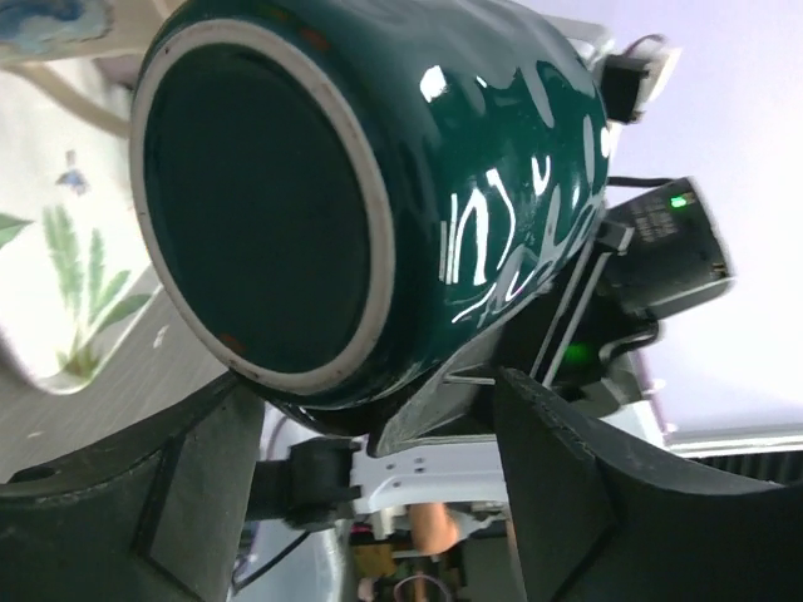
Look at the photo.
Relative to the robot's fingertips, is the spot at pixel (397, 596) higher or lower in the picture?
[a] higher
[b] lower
[b] lower
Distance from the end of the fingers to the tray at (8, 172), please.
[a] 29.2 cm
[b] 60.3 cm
[a] 29.2 cm
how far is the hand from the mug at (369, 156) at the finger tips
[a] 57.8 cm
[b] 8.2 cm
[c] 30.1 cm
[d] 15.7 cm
[b] 8.2 cm
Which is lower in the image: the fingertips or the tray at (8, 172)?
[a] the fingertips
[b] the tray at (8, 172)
[a] the fingertips
